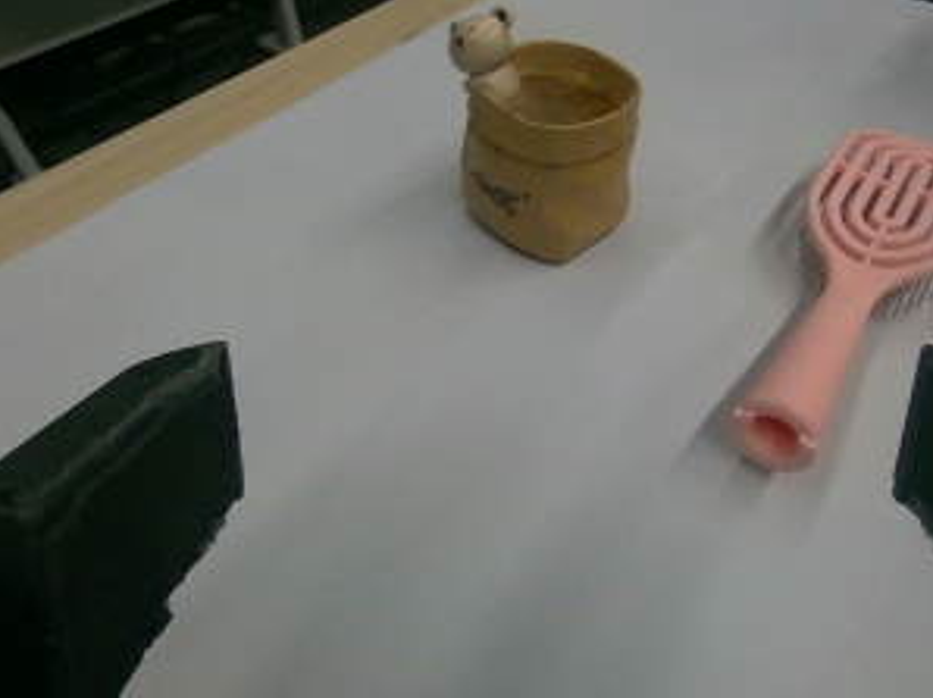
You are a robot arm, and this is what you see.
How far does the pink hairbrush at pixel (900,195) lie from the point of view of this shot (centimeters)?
32 cm
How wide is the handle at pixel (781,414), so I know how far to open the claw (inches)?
1 in
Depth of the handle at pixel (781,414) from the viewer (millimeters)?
232 mm
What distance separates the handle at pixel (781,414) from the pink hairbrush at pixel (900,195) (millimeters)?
157 mm
